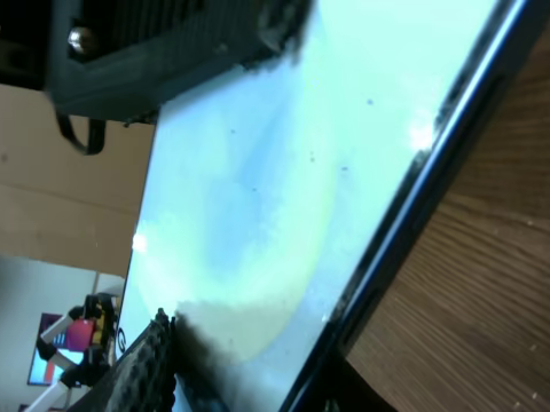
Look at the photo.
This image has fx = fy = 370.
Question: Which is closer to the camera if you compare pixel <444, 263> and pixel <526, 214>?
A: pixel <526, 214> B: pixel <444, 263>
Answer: A

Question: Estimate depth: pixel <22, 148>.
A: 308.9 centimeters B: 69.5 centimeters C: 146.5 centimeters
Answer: B

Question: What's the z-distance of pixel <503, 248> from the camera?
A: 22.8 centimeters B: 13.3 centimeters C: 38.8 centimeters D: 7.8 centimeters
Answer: A

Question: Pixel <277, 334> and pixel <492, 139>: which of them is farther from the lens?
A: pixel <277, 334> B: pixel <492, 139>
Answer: B

